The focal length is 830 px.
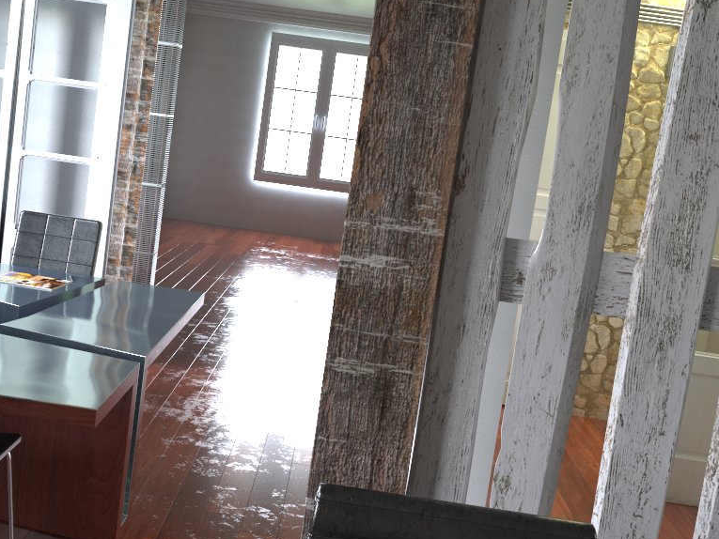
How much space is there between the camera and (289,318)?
6610mm

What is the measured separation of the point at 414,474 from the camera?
160 centimetres

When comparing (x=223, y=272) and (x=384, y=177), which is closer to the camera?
(x=384, y=177)

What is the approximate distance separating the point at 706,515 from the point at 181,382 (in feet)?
11.6

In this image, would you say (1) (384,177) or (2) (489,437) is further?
(2) (489,437)

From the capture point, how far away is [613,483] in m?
1.60

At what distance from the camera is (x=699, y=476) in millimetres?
4108

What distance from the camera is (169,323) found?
3.42m

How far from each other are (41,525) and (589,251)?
2.29 metres

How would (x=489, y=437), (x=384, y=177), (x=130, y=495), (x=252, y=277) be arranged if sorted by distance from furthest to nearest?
(x=252, y=277) > (x=130, y=495) > (x=489, y=437) > (x=384, y=177)

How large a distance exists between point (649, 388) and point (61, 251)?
3.29 meters

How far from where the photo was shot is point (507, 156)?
1497mm

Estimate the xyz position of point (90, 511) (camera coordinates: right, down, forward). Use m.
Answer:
(-0.94, 0.84, 2.91)

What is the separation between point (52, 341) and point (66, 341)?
2.3 inches

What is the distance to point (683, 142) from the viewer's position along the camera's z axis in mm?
1498

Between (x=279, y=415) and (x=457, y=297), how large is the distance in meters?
3.07

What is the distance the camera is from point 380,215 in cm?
147

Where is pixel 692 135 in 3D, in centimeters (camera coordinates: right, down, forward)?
(59, -24, 150)

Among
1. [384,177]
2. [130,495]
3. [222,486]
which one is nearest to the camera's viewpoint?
[384,177]

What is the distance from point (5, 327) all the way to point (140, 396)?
59cm

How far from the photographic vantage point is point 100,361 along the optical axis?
280cm

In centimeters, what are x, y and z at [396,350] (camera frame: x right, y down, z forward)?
(7, 15, 151)

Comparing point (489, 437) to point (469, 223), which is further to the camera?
point (489, 437)
